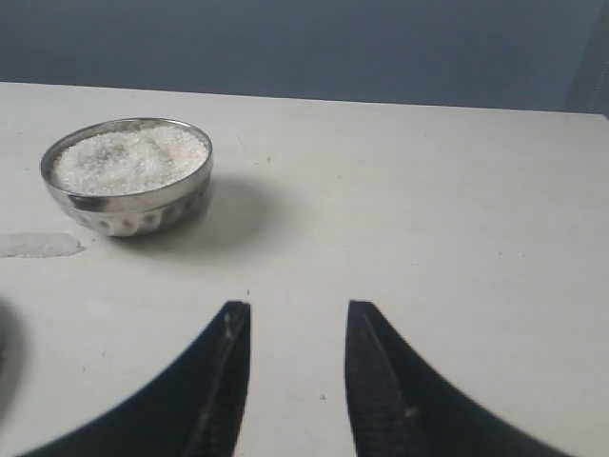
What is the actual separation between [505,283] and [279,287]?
0.185 m

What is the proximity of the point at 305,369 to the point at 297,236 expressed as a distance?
0.456ft

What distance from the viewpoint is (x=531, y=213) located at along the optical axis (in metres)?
0.467

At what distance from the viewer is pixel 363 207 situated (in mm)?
466

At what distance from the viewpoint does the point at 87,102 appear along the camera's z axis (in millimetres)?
648

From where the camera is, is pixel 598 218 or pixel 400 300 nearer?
pixel 400 300

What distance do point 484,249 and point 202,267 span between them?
0.247 meters

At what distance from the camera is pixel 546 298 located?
374mm

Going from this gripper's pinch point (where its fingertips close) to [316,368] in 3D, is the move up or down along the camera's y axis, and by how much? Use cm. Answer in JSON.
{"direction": "down", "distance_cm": 7.5}

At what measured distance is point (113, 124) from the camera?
452mm

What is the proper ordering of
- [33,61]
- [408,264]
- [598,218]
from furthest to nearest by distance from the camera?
[33,61] → [598,218] → [408,264]

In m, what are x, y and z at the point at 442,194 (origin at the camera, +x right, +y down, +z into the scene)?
(0.146, -0.014, 0.488)

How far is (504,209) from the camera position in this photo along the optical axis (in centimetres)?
47.0

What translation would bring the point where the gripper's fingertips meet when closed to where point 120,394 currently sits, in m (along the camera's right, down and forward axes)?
(-0.113, 0.084, 0.174)

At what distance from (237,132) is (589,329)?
16.62 inches

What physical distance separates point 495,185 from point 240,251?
0.287 m

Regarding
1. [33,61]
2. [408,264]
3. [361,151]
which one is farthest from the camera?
[33,61]

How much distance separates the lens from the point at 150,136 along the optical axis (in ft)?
1.483

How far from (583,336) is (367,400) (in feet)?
1.048

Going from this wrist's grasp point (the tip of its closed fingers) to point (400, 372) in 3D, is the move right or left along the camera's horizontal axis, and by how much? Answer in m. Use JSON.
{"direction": "right", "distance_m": 0.018}

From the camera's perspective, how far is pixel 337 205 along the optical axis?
0.467m

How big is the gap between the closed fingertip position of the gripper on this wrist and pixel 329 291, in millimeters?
253

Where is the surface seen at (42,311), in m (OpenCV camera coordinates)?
(-0.190, 0.075, 0.345)

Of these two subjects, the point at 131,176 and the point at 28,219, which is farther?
the point at 28,219

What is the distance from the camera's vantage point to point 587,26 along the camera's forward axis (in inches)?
34.02

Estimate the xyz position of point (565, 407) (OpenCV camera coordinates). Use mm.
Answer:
(165, 125, 297)

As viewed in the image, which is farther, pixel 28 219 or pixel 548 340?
pixel 28 219
